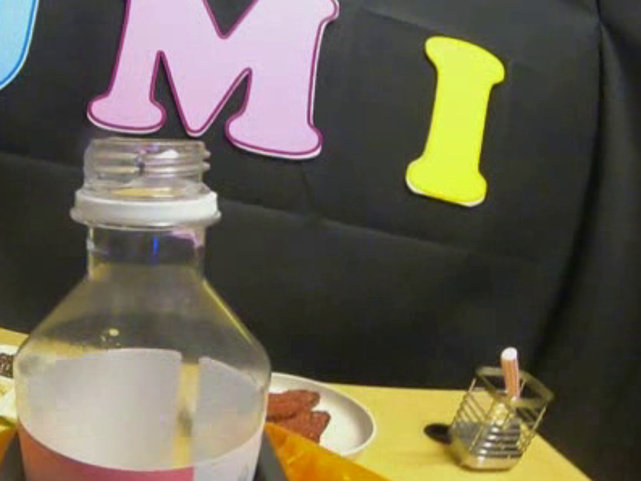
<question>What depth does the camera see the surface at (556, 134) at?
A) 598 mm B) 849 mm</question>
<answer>B)</answer>
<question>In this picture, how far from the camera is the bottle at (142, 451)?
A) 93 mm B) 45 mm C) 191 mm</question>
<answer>A)</answer>
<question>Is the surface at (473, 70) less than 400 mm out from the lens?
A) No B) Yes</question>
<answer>A)</answer>
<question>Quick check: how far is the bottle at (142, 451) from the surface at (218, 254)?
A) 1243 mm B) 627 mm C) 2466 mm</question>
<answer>B)</answer>
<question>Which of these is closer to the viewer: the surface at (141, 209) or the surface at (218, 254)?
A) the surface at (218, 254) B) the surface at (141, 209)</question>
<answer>B)</answer>
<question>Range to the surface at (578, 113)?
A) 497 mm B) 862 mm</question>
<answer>B)</answer>
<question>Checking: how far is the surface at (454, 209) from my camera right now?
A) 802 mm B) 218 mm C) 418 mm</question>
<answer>A)</answer>
